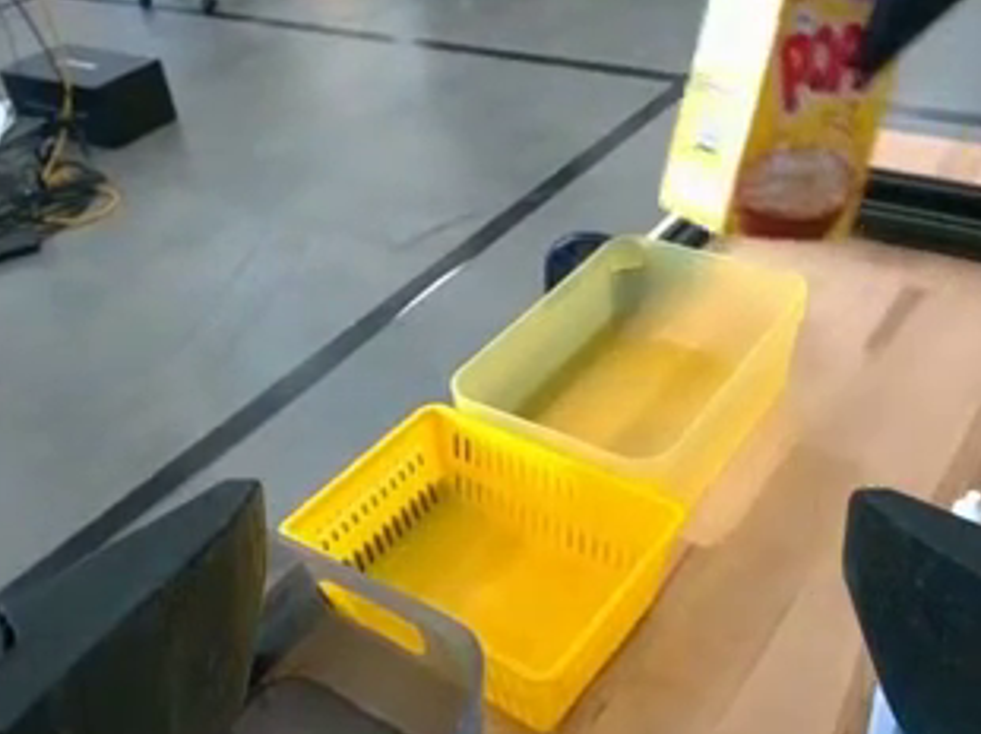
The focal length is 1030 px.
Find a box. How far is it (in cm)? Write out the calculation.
Location: (776, 134)
Opposite edges: (696, 57), (883, 104)
Size in the image = sqrt((883 - 696)^2 + (104 - 57)^2) = 193 px
True size ≈ 8.0 cm
Depth = focal length * true size / size in the image = 1030 * 8.0 / 193 = 42.7 cm
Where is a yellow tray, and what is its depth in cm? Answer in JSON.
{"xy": [473, 517], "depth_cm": 53.4}
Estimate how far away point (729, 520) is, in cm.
51.6
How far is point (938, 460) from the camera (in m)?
0.533
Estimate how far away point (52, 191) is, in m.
2.994
